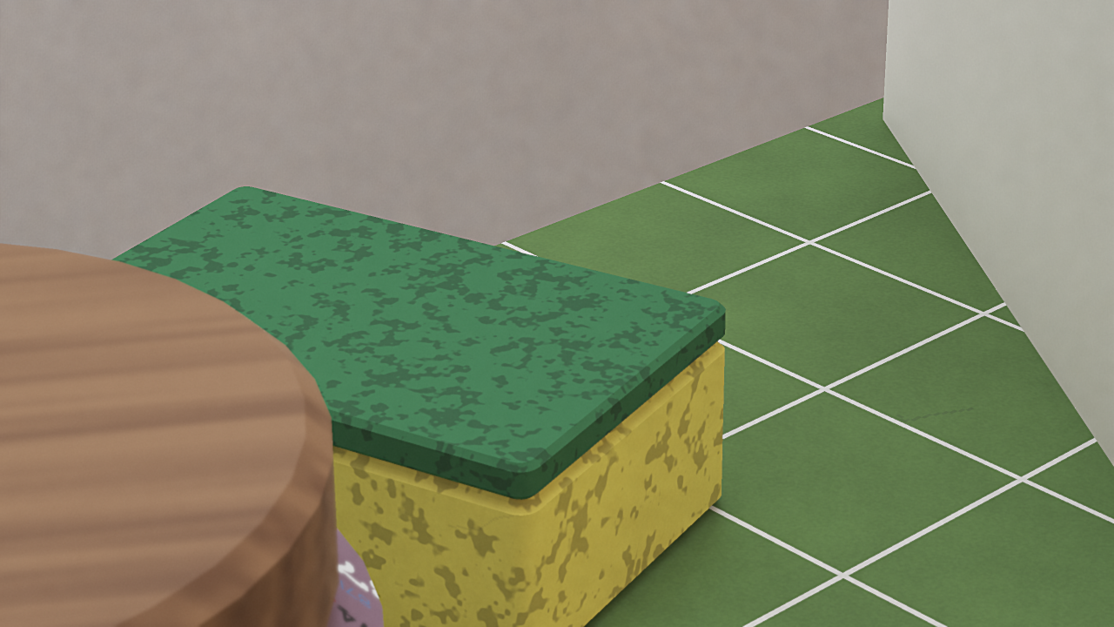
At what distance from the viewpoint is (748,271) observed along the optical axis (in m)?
0.52

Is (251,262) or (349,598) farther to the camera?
(251,262)

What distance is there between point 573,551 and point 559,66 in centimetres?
50.7

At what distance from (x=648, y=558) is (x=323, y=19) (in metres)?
0.42

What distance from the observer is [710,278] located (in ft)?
1.69

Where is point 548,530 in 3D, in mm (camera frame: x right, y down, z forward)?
(-1, 31, 383)

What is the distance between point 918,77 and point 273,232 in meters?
0.17

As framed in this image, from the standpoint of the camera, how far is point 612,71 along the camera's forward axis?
0.90 metres

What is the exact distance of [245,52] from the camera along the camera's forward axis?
791 mm

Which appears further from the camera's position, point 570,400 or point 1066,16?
point 1066,16

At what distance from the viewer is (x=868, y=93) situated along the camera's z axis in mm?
1003

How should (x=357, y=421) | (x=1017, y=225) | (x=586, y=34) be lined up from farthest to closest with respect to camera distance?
(x=586, y=34)
(x=1017, y=225)
(x=357, y=421)

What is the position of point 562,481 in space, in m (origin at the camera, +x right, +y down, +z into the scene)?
(0.001, 0.024, 0.385)

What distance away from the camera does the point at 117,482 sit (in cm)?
19.6

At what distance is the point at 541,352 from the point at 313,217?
0.212 ft

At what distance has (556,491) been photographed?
38.3 centimetres

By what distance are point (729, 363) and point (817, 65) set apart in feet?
1.67

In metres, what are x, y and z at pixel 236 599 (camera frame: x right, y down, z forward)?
(-0.022, 0.020, 0.185)

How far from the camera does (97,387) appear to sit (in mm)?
209

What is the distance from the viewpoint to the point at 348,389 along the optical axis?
0.40m

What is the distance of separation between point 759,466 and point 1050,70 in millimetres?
89

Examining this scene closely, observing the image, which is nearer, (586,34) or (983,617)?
(983,617)

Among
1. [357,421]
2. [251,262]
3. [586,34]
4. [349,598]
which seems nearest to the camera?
[349,598]
